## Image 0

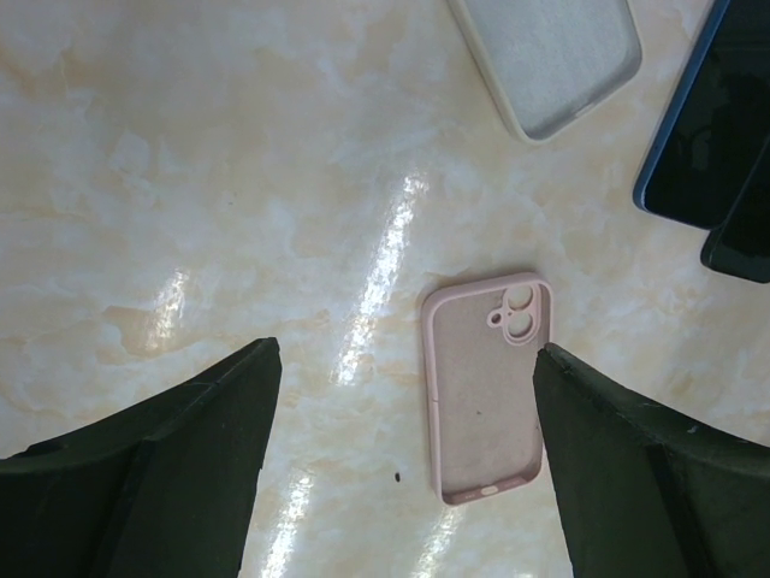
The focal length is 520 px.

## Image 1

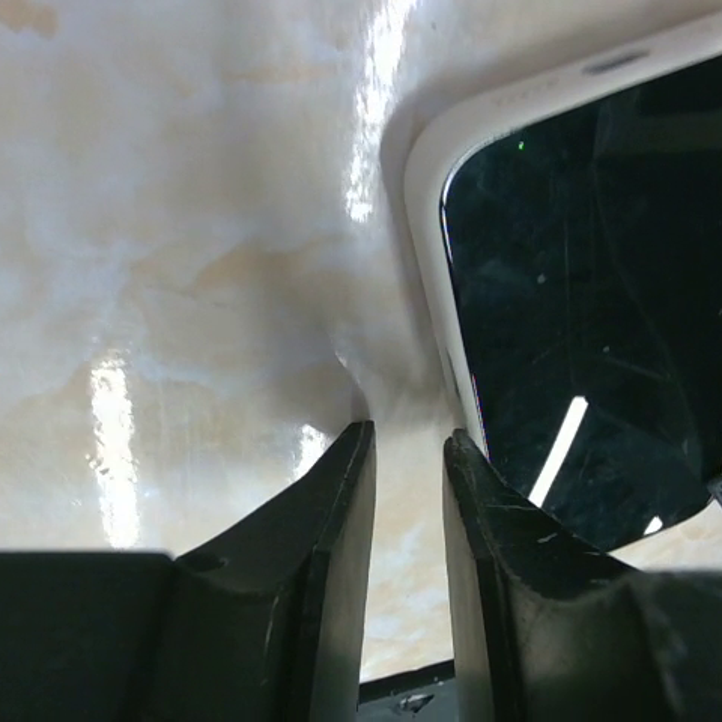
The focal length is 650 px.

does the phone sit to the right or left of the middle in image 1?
right
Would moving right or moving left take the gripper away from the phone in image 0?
left
